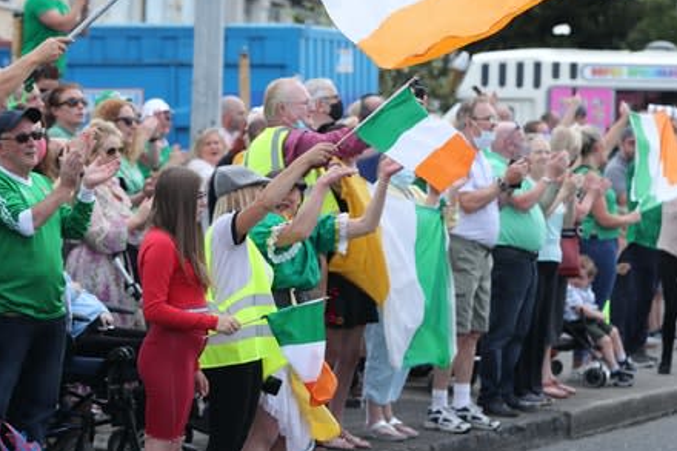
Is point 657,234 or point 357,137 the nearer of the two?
point 357,137

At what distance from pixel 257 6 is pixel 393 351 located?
147ft

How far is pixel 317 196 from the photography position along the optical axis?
8617mm

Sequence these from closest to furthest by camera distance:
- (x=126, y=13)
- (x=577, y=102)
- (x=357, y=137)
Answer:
1. (x=357, y=137)
2. (x=577, y=102)
3. (x=126, y=13)

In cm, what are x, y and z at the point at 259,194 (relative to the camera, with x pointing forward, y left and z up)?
(835, 35, 14)

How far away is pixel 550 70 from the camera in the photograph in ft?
82.0

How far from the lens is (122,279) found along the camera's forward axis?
10.6m

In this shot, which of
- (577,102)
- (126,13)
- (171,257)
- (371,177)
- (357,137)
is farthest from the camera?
(126,13)

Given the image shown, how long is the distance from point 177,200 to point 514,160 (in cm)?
526

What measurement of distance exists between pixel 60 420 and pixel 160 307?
2.05m

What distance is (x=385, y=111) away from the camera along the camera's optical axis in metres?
9.29

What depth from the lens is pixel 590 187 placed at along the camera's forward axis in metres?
14.7

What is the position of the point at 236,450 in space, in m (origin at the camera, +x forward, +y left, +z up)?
(8.31, 0.45, -0.99)

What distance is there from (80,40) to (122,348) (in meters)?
12.2

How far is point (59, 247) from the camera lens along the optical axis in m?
8.66

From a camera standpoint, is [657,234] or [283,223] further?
[657,234]

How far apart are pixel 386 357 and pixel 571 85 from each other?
1405 centimetres

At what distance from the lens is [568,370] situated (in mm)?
16711

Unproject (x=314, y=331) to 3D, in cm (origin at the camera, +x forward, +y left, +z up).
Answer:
(865, 11, -49)

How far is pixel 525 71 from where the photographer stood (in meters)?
25.0

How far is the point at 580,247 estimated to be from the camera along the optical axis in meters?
15.5

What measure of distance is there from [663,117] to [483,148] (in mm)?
3325

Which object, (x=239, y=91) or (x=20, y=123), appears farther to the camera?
(x=239, y=91)
